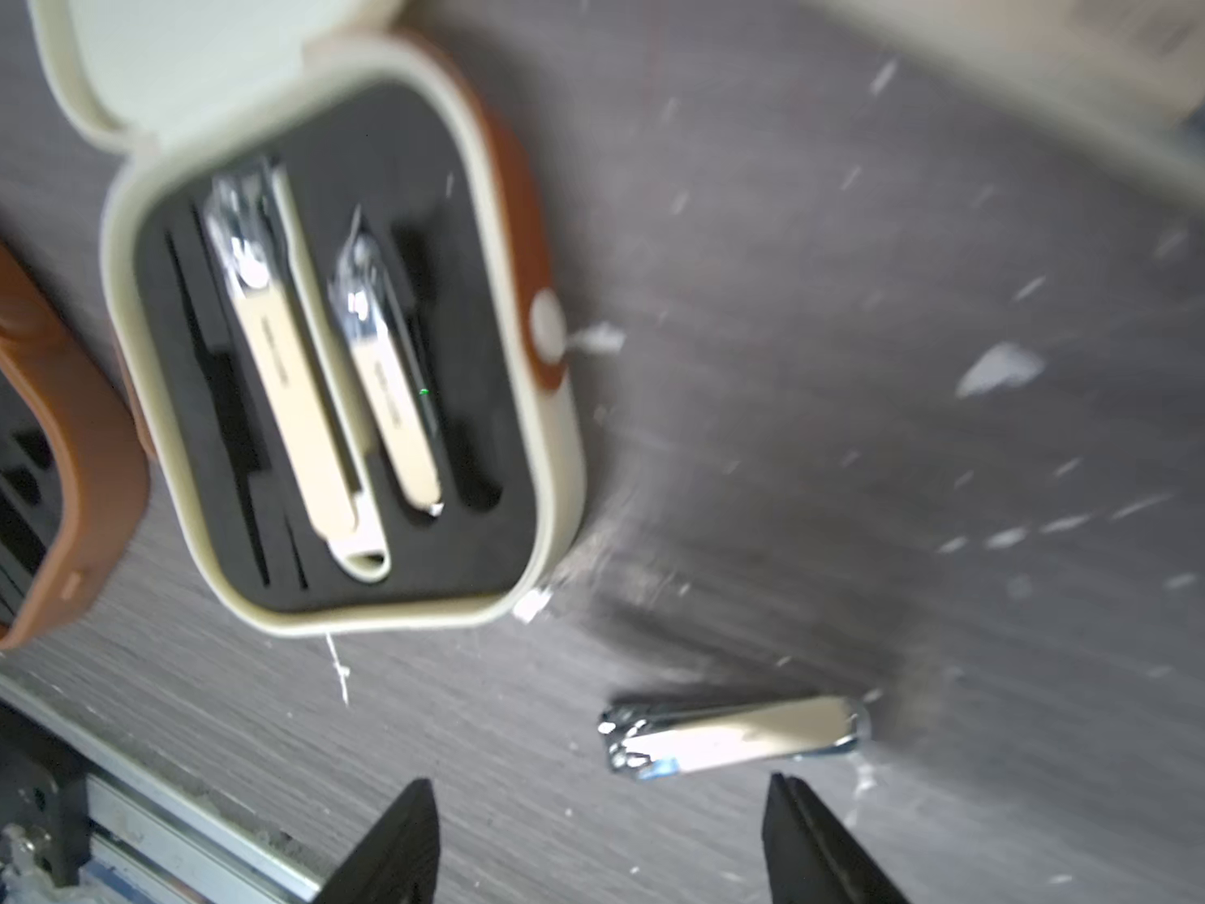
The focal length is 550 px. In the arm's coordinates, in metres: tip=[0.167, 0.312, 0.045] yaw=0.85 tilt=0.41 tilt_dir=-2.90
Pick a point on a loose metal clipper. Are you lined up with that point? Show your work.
Loose metal clipper: at (733, 747)
Going straight down, the gripper lands at: (679, 687)
Offset right in the picture: about 0.013 m
Offset up in the picture: about -0.011 m
Picture right, in the arm's axes = (cos(yaw), sin(yaw)) = (cos(0.85), sin(0.85)) = (0.660, 0.751)
Picture up, in the arm's axes = (-sin(yaw), cos(yaw)) = (-0.751, 0.660)
Move = offset right * picture right + offset up * picture up = 0.013 * (0.660, 0.751) + (-0.011) * (-0.751, 0.660) = (0.017, 0.003) m
New position = tip + move = (0.167, 0.312) + (0.017, 0.003) = (0.184, 0.315) m
Length of the move = sqrt(0.017^2 + 0.003^2) = 0.017 m
Lined up (within 0.02 m)? 0.017 < 0.02, so yes
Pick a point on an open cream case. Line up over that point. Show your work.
Open cream case: at (335, 355)
Going straight down, the gripper lands at: (679, 687)
Offset right in the picture: about -0.075 m
Offset up in the picture: about 0.070 m
Picture right, in the arm's axes = (cos(yaw), sin(yaw)) = (cos(0.85), sin(0.85)) = (0.660, 0.751)
Picture up, in the arm's axes = (-sin(yaw), cos(yaw)) = (-0.751, 0.660)
Move = offset right * picture right + offset up * picture up = -0.075 * (0.660, 0.751) + 0.070 * (-0.751, 0.660) = (-0.102, -0.010) m
New position = tip + move = (0.167, 0.312) + (-0.102, -0.010) = (0.065, 0.302) m
Length of the move = sqrt((-0.102)^2 + (-0.010)^2) = 0.102 m
Already lined up (within 0.02 m)? 0.102 >= 0.02, so no
